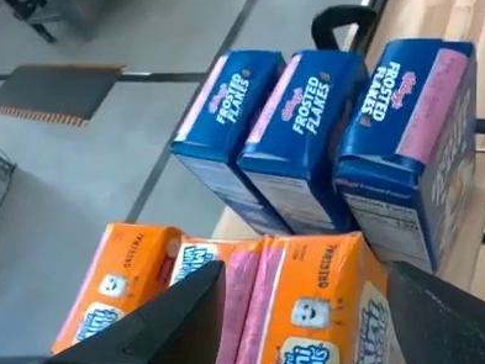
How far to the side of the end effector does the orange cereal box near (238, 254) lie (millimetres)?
That's 25 millimetres left.
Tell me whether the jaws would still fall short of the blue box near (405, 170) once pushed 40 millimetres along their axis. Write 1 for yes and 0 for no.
1
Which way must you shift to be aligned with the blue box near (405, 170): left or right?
The blue box near (405, 170)? right.
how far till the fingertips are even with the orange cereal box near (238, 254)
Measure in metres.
Around 0.052 metres forward.
